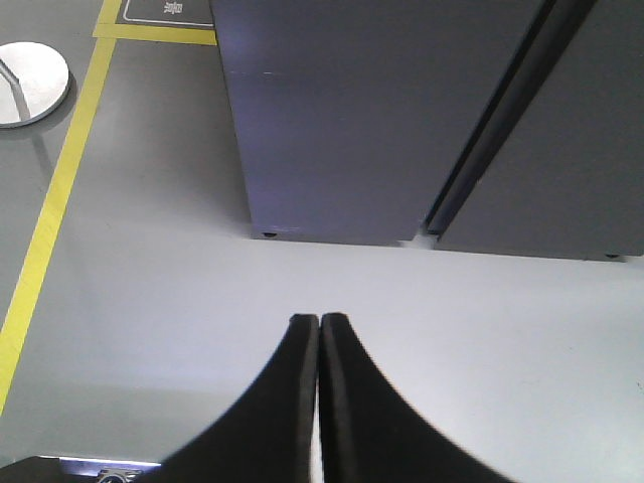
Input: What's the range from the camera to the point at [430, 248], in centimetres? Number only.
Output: 119
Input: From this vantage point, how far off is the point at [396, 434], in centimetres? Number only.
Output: 7
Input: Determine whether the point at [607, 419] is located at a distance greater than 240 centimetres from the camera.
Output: no
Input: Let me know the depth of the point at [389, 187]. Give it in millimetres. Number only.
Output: 944
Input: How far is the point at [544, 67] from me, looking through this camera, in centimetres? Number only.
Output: 67
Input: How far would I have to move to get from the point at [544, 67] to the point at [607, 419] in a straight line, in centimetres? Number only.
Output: 78
